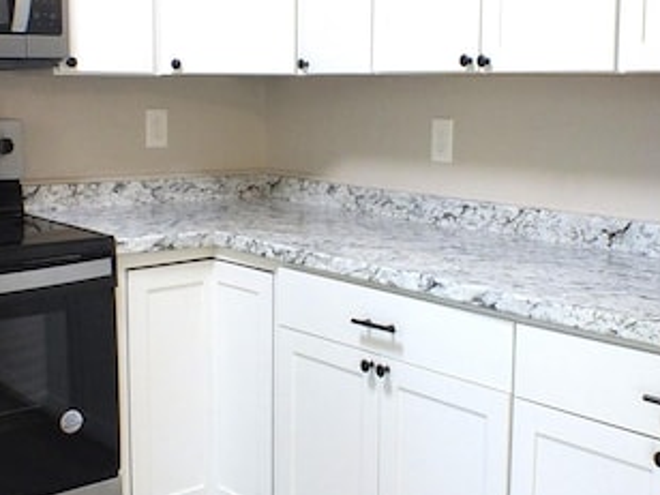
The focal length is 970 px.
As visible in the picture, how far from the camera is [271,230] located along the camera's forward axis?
8.63 ft

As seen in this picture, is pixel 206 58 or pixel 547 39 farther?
pixel 206 58

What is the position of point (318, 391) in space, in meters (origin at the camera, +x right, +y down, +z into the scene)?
(-0.03, 0.35, 2.37)

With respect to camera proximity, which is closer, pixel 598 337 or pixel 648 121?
pixel 598 337

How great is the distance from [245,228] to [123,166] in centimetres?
67

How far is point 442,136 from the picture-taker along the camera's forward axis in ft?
9.17

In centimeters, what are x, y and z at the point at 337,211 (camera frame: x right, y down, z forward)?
(2, -12, 311)

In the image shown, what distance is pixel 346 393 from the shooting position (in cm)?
229

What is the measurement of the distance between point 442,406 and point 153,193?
1.47 meters

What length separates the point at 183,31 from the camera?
2.80 metres

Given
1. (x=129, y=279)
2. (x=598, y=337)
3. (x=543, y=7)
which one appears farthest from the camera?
(x=129, y=279)

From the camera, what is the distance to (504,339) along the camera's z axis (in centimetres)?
191

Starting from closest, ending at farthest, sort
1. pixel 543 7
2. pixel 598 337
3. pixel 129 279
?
pixel 598 337
pixel 543 7
pixel 129 279

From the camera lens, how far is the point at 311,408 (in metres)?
2.39

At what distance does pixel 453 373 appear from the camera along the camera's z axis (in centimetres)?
202

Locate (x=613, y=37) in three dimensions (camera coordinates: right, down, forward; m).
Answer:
(0.59, -0.44, 1.99)

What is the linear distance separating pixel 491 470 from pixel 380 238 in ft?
2.48

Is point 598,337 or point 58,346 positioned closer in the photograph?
point 598,337

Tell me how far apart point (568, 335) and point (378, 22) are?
1103 millimetres

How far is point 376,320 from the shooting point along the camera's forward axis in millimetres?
2175

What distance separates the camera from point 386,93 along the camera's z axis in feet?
9.73

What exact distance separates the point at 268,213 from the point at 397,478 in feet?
3.62

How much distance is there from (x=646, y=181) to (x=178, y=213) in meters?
1.42
